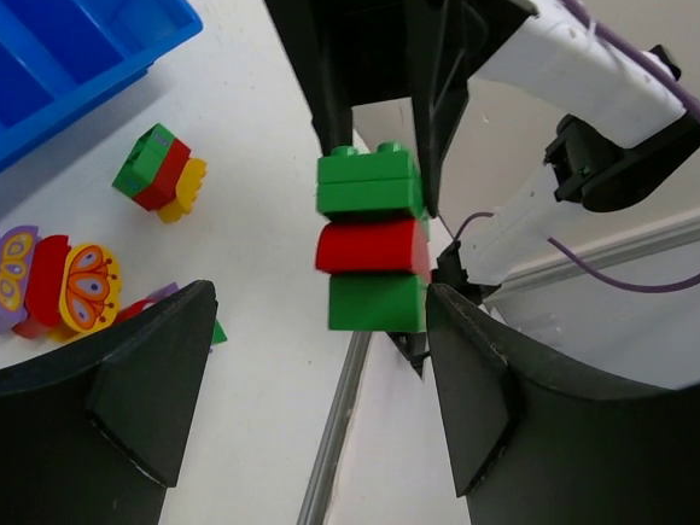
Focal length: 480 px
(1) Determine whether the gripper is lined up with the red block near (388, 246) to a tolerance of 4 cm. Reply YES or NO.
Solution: YES
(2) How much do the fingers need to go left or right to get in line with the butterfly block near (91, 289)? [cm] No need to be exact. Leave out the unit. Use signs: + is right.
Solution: -16
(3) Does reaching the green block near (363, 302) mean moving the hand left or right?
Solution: right
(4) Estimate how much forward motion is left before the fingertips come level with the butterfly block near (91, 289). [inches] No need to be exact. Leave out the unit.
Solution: 4
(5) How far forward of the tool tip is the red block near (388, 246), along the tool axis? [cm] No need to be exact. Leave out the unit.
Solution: 1
